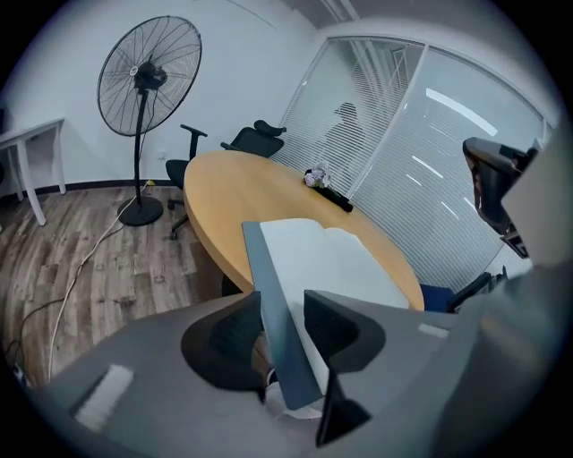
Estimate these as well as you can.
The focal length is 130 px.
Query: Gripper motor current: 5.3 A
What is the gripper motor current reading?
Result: 5.3 A
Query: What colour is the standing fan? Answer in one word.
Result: Black
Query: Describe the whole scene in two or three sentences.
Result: A wide-angle view shows a room with a rounded wooden table, office chairs and a wood-look floor. A tall fan stands by the white wall on the left, near a small white table, and large glass panels with blinds are on the right. In the foreground, dark gripper jaws are around an open book with pale pages.
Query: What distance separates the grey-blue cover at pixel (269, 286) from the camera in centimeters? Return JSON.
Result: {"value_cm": 12.8}
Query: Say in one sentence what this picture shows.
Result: A gripper's dark jaws are at an open book or notebook by a wooden table in an office-like room with a standing fan and glass panels with blinds.
